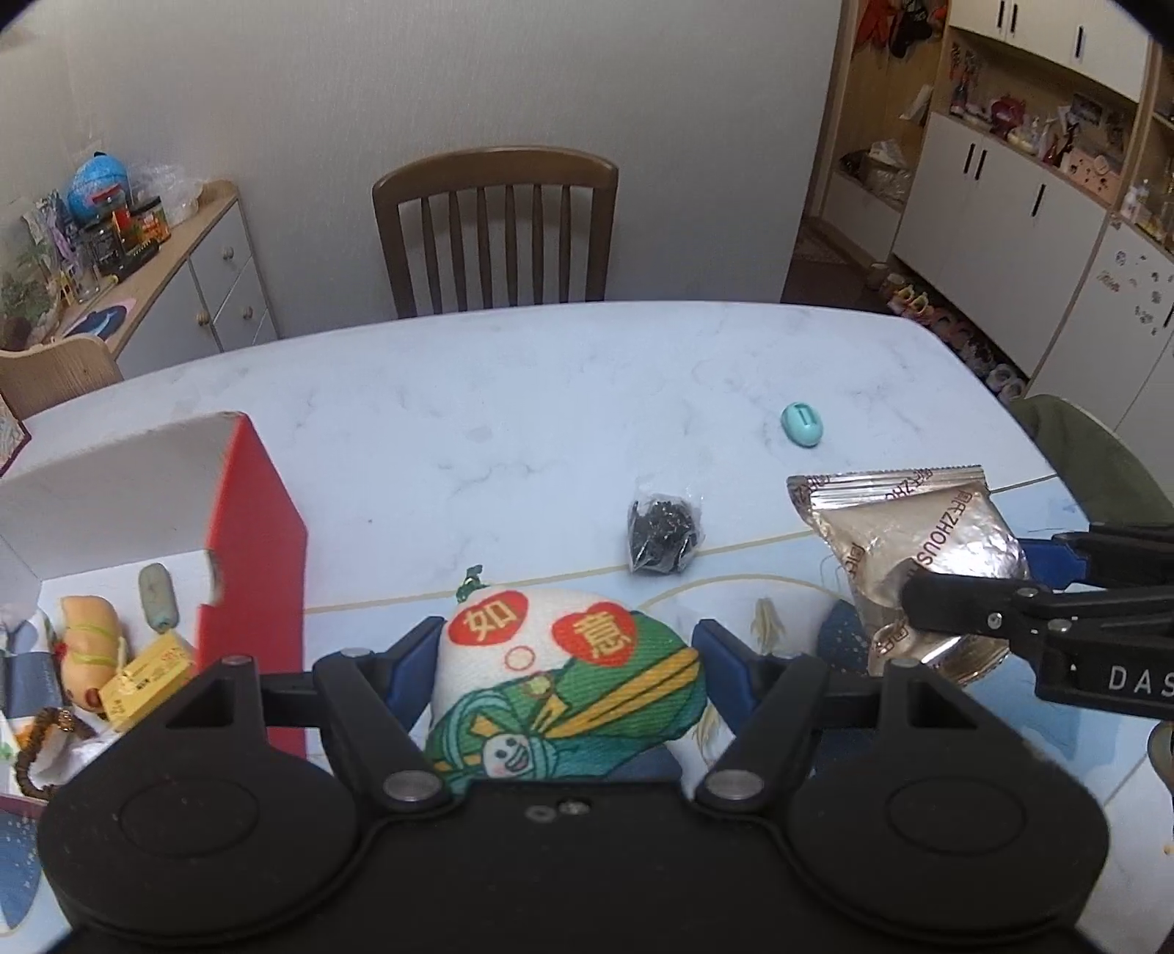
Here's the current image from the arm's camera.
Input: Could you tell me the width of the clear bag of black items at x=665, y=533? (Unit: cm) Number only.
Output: 4.5
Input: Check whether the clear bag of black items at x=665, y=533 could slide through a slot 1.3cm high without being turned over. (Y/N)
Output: N
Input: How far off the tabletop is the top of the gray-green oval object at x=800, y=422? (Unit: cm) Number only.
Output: 2.1
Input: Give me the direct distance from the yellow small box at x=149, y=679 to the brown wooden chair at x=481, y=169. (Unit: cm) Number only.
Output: 94.0
